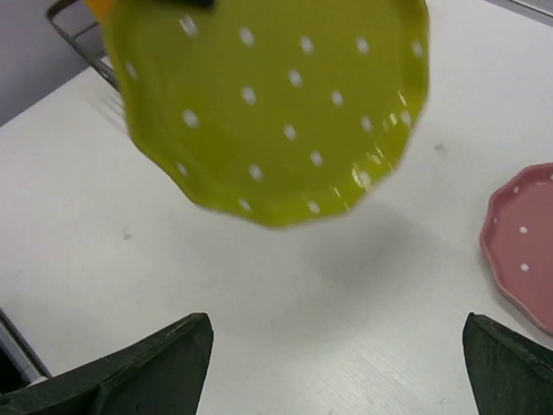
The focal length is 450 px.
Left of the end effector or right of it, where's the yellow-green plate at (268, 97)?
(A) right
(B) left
B

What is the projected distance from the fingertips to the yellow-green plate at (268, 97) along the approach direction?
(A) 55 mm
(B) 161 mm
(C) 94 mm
B

